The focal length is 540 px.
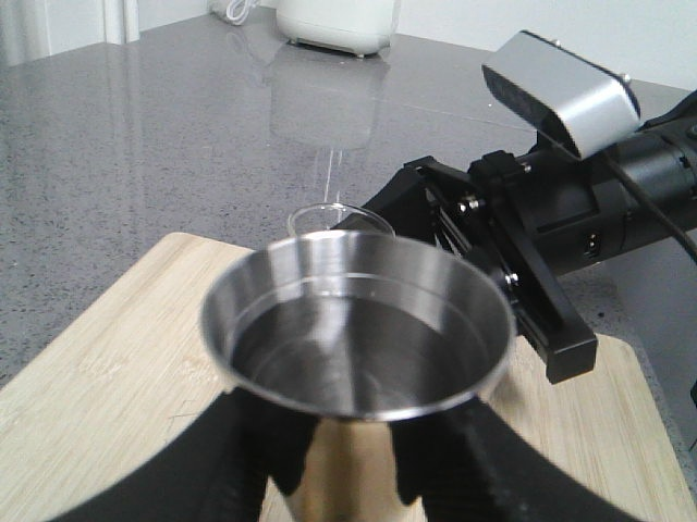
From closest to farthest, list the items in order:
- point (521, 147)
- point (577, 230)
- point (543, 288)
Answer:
point (543, 288), point (577, 230), point (521, 147)

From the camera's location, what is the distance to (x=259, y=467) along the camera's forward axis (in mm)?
93

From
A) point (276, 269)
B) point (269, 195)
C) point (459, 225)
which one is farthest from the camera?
point (269, 195)

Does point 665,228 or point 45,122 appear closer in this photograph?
point 665,228

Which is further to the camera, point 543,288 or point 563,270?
point 563,270

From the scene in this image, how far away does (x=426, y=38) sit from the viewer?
1198mm

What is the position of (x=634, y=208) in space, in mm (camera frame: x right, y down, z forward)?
(130, -14, 247)

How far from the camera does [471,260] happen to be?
23.0cm

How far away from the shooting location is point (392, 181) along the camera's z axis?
0.292 metres

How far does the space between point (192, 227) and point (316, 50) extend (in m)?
0.665

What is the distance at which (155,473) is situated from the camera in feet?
0.231

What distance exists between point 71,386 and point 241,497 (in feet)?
0.561

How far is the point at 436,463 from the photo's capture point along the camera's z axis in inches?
3.47

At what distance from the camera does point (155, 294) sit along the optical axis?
11.07 inches

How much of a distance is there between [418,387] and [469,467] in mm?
32

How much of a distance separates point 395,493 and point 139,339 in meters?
0.194

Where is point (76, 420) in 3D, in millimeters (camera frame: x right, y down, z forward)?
(-105, 70, 209)

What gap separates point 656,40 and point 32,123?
114.1 centimetres

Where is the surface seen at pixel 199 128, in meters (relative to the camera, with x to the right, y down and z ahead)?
(-0.151, -0.112, 0.544)

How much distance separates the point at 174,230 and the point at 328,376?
11.35 inches

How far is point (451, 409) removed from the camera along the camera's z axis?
0.077m

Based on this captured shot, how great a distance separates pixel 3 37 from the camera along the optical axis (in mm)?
602
